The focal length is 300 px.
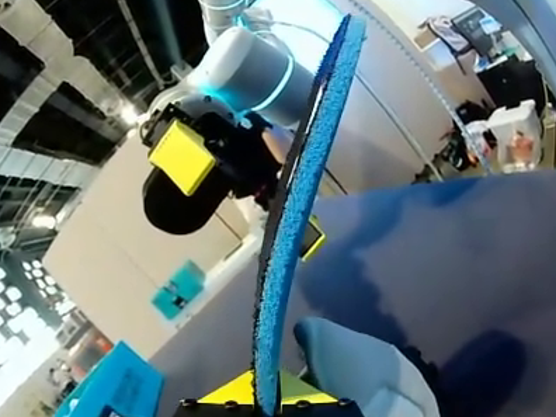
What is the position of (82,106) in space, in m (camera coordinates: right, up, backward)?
(-3.547, 2.072, -4.421)

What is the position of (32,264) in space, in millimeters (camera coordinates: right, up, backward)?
(-5591, -1007, -4998)

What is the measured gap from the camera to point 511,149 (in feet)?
4.652

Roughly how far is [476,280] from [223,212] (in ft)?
6.599

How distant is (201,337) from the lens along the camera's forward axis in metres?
0.640

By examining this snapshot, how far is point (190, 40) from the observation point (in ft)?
15.510

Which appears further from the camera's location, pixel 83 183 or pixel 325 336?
pixel 83 183

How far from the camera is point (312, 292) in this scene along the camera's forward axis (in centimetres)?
43.7

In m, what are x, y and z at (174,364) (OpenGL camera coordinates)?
(-0.248, -0.365, -0.606)

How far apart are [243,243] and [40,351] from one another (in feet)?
18.798

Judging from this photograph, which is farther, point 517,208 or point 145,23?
point 145,23

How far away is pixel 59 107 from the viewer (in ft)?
12.863

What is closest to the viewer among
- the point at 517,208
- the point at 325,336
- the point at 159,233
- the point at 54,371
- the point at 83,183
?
the point at 325,336

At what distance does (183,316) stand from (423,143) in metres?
2.268

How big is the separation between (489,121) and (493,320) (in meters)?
2.266

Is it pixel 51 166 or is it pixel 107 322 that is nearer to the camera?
pixel 107 322

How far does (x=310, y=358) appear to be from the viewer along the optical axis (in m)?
0.106

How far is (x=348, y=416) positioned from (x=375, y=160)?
2.374m

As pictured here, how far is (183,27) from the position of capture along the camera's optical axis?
432.8 centimetres

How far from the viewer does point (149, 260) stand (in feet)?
6.992

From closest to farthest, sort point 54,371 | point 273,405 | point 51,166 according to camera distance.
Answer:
point 273,405 → point 54,371 → point 51,166

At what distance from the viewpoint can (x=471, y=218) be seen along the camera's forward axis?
0.286m

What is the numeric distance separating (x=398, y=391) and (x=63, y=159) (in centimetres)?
647.8
